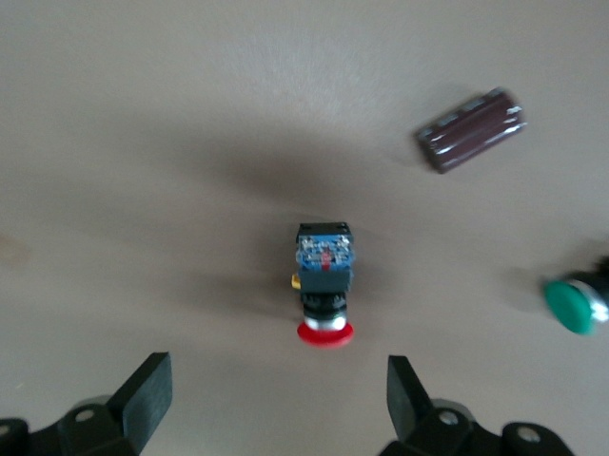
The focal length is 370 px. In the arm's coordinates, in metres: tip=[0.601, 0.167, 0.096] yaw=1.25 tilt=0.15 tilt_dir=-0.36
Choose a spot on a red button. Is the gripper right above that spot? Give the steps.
Red button: at (324, 285)
Where the gripper would land: (290, 276)
Error right in the image ≈ 0.022 m
Error up in the image ≈ 0.005 m (measured in the arm's xy plane; from this camera angle, the point appears below the landing spot)
Image right, in the arm's axes = (cos(yaw), sin(yaw)) = (cos(1.25), sin(1.25)) = (0.315, 0.949)
Image up, in the arm's axes = (-sin(yaw), cos(yaw)) = (-0.949, 0.315)
Move = error right · image right + error up · image up = 0.022 · (0.315, 0.949) + 0.005 · (-0.949, 0.315) = (0.002, 0.022) m
Goal = tip + move = (0.601, 0.167) + (0.002, 0.022) = (0.603, 0.189) m
Length of the move = √(0.002² + 0.022²) = 0.022 m
Lined up (within 0.02 m)? 0.022 ≥ 0.02, so no
